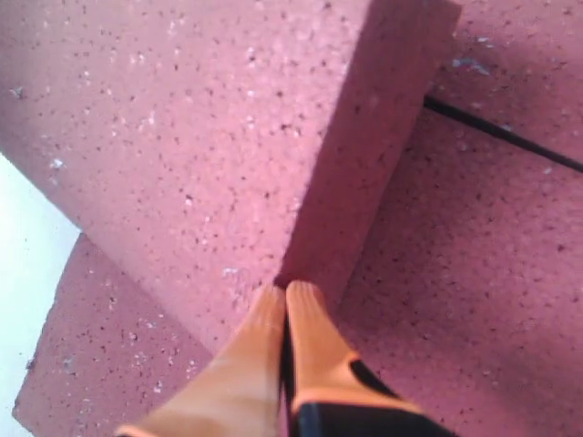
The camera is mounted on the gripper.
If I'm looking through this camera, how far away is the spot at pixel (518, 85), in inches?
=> 6.0 inches
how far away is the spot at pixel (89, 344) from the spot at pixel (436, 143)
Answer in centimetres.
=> 19.3 centimetres
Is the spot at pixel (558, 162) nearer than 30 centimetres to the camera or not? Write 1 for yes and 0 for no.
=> 1
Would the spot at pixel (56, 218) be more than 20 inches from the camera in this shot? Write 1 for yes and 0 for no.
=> 0
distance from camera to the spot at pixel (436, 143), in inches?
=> 6.4 inches
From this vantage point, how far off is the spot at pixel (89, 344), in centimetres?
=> 23.0 centimetres
